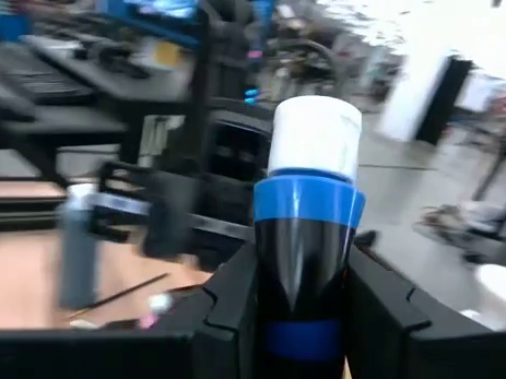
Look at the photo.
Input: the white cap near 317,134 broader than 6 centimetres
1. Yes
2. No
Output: 2.
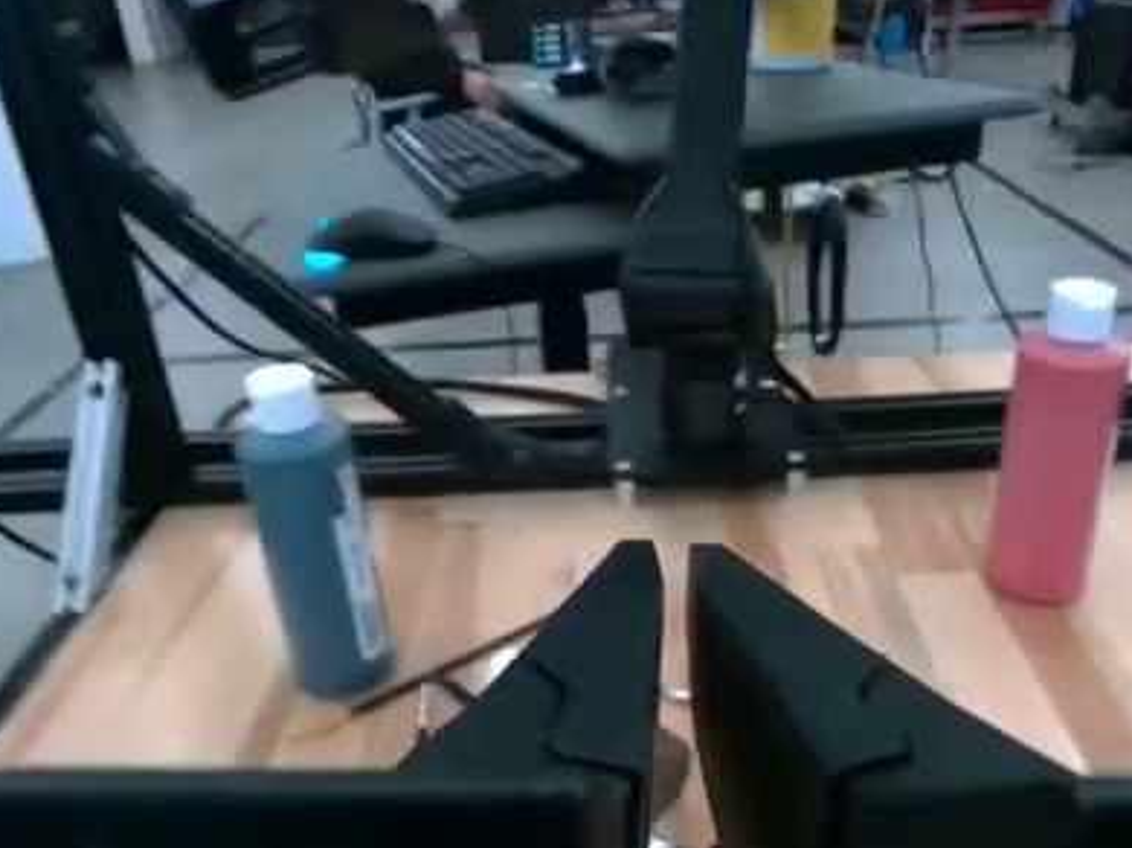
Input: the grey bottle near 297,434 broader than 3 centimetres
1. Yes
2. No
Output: 1.
